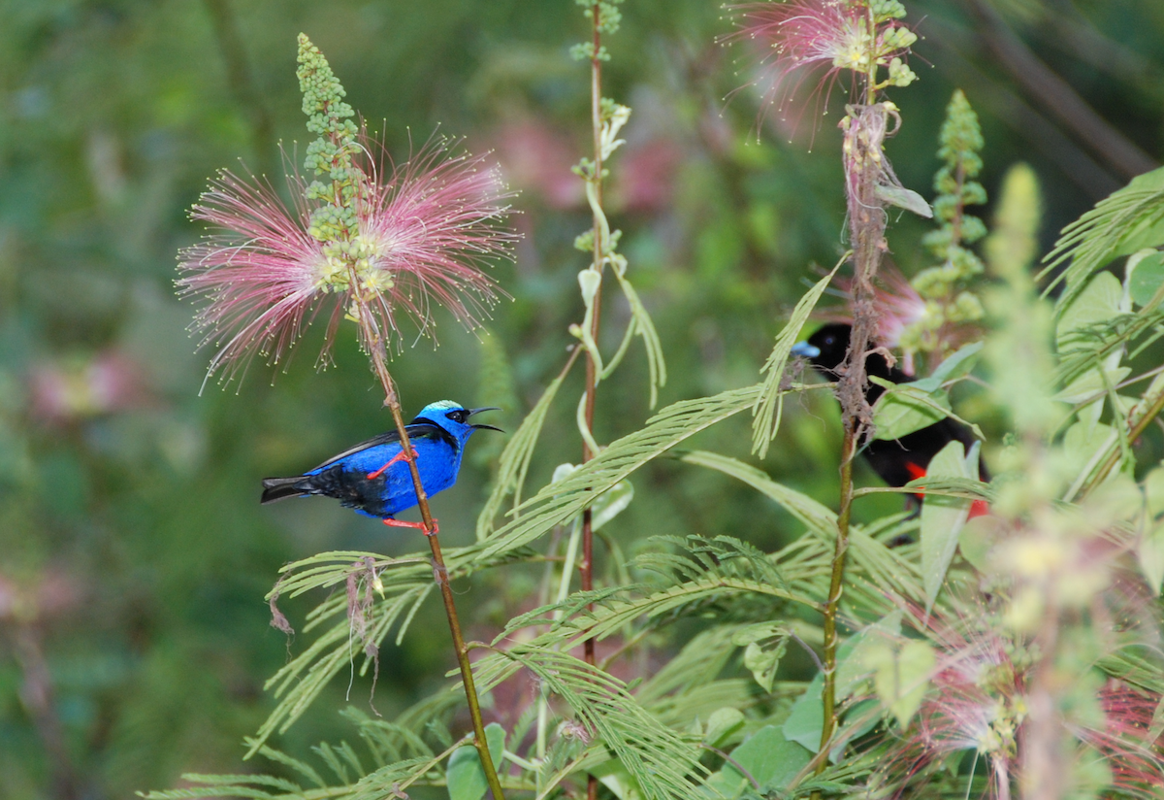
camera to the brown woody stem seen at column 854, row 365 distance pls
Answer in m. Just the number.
0.723
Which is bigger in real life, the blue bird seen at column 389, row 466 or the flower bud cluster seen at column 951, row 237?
flower bud cluster
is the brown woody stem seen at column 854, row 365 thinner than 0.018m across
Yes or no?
yes
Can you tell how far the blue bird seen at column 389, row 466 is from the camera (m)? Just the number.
0.804
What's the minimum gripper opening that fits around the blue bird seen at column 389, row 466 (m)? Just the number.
0.044
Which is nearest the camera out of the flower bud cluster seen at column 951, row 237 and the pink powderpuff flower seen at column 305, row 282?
pink powderpuff flower
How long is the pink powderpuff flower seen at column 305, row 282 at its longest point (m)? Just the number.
0.151
